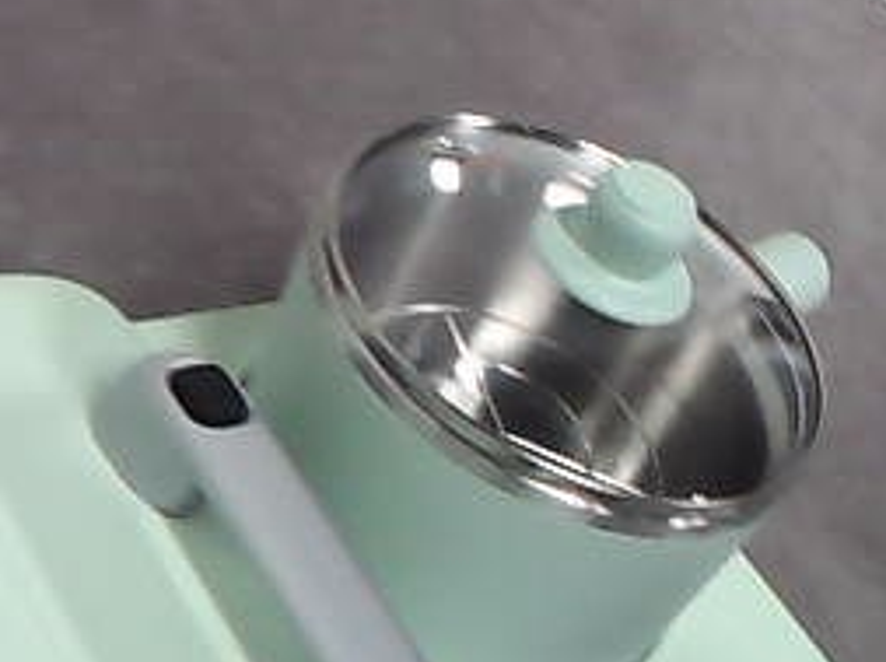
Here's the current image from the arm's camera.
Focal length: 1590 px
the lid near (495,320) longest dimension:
153 millimetres
